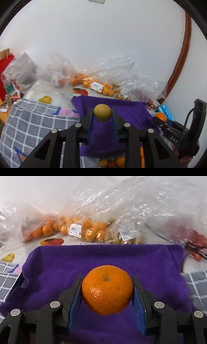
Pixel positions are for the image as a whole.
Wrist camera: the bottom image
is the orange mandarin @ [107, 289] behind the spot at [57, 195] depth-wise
No.
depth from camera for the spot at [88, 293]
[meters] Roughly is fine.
0.10 meters.
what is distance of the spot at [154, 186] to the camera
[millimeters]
256 millimeters.
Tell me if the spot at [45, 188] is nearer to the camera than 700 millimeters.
Yes.
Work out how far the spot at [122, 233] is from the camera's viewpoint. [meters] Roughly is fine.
0.35 meters.
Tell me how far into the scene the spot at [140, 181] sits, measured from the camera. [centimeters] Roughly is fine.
34 centimeters.
